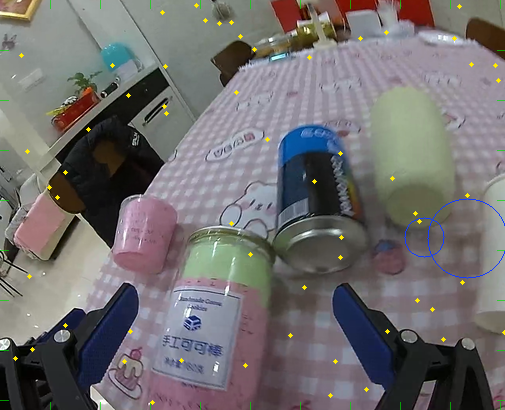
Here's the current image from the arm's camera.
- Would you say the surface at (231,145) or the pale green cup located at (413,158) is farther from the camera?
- The surface at (231,145).
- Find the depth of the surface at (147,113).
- 119.9 cm.
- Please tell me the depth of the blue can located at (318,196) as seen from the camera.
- 14.7 cm.
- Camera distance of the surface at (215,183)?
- 31.5 cm.
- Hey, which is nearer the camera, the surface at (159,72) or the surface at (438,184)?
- The surface at (438,184).
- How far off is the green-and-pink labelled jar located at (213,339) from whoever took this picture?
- 10.8 cm.
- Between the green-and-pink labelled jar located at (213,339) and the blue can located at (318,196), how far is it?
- 10.2 cm.
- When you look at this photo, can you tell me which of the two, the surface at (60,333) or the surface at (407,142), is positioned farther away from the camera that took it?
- The surface at (407,142).
